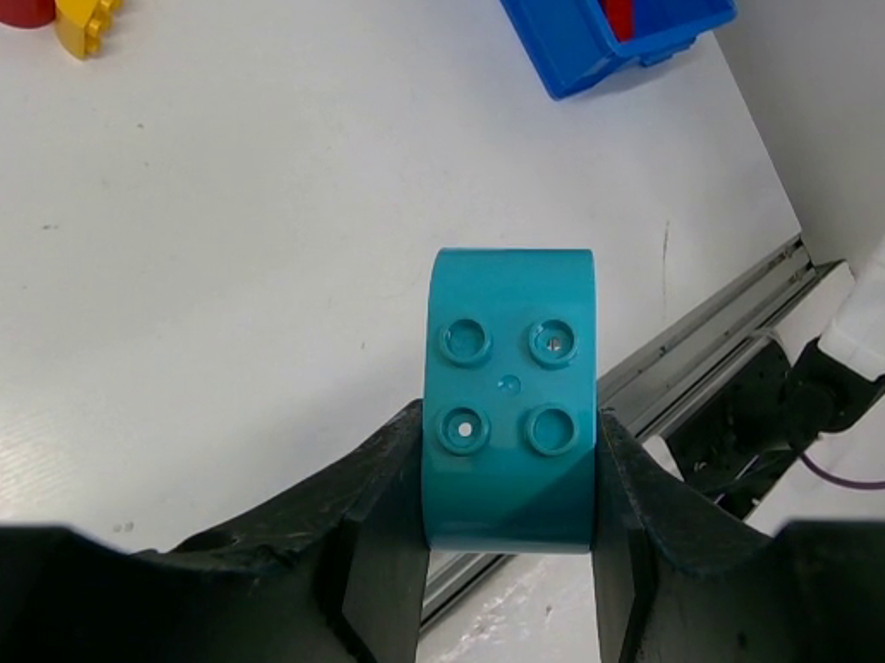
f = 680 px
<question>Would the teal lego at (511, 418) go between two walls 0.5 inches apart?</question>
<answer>no</answer>
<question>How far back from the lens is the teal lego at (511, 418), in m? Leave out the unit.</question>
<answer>0.125</answer>
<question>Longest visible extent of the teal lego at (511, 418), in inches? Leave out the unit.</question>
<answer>2.3</answer>
